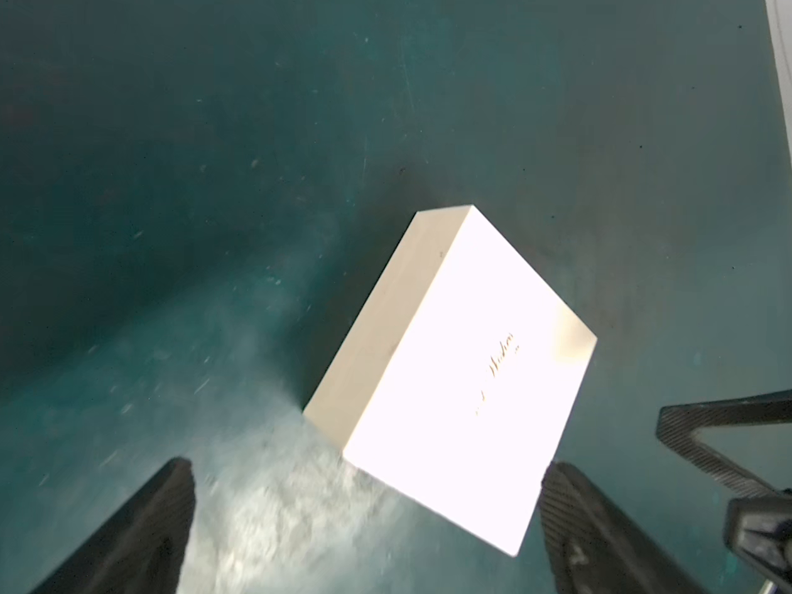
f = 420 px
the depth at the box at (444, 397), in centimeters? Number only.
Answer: 14.6
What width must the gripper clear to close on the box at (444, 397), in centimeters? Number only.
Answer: 9.6
